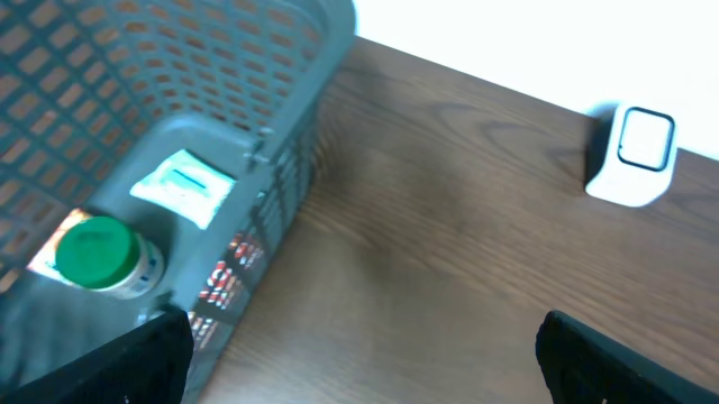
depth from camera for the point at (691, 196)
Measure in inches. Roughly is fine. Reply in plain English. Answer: From the viewpoint of this photo, the point at (691, 196) is 21 inches away.
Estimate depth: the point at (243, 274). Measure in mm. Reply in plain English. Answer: The z-distance from the camera to the point at (243, 274) is 315 millimeters.
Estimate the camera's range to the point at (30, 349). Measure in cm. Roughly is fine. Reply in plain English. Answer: From the lens, the point at (30, 349) is about 37 centimeters away.
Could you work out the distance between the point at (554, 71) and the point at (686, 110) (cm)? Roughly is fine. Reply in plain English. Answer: The distance of the point at (554, 71) from the point at (686, 110) is about 20 centimeters.
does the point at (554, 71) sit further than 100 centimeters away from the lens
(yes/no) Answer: No
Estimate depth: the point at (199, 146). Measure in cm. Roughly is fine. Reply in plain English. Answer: The distance between the lens and the point at (199, 146) is 48 centimeters.
